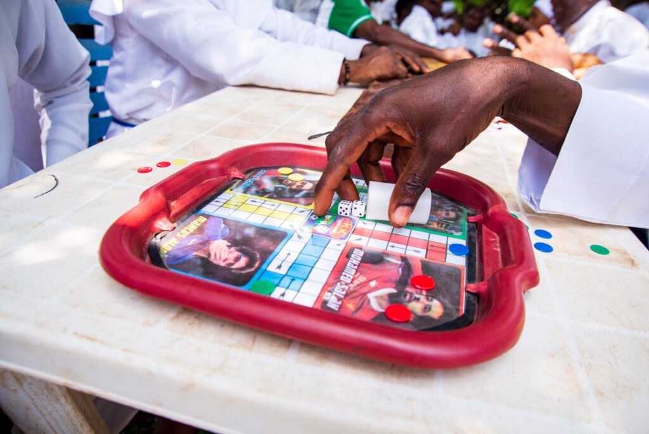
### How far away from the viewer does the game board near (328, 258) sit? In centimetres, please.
~49.3 cm.

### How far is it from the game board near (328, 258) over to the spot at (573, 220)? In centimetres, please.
~33.2 cm.

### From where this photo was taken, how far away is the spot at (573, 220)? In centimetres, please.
~62.6 cm.

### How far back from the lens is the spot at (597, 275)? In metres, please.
~0.512 m.

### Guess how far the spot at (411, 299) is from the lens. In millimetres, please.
~446 mm.

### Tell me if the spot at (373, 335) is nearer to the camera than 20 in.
Yes.

